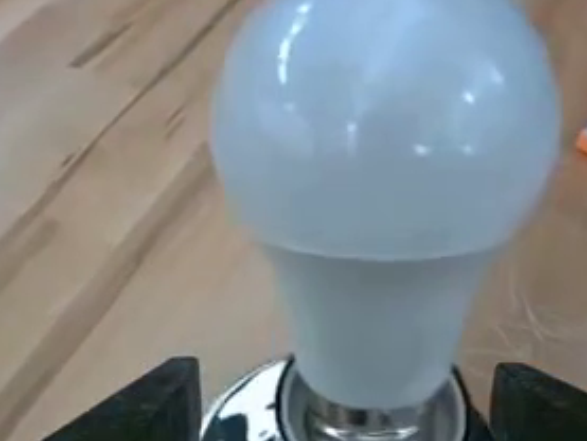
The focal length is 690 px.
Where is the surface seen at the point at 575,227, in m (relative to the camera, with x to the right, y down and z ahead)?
(0.109, 0.003, 0.271)

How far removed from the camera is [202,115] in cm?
31.2

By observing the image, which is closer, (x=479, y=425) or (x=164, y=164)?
(x=479, y=425)

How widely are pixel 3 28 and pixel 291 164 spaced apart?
317mm

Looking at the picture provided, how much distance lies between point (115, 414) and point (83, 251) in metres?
0.189

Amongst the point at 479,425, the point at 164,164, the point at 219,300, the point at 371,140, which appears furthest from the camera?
the point at 164,164

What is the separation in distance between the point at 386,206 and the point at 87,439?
47 millimetres

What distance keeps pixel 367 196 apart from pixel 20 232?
0.212 m

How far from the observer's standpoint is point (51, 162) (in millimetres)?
292

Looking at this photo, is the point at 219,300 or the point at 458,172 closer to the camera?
the point at 458,172

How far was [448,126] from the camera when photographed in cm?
8.9

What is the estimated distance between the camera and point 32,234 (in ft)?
0.873

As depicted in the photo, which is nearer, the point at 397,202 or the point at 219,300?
the point at 397,202

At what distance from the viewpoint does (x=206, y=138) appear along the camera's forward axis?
302 millimetres

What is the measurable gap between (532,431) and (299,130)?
0.050 m

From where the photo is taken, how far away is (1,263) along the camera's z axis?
256 millimetres

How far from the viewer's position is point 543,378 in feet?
0.314

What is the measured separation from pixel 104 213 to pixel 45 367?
7.1 centimetres

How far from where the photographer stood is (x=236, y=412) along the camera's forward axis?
0.670 ft

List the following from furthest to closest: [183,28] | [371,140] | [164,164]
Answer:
[183,28] → [164,164] → [371,140]

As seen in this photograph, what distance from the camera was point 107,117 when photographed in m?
0.311

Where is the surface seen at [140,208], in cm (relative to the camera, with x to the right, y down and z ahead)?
(-6.2, -0.4, 27.5)

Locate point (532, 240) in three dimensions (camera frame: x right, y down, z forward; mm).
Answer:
(91, 8, 267)
